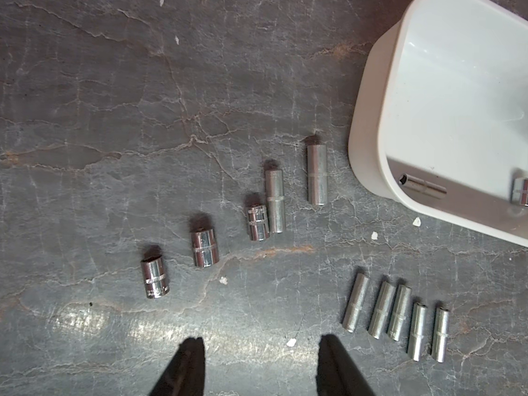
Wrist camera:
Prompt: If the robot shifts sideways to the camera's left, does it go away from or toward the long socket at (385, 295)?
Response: Away from.

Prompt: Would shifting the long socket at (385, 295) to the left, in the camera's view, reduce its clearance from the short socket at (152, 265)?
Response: Yes.

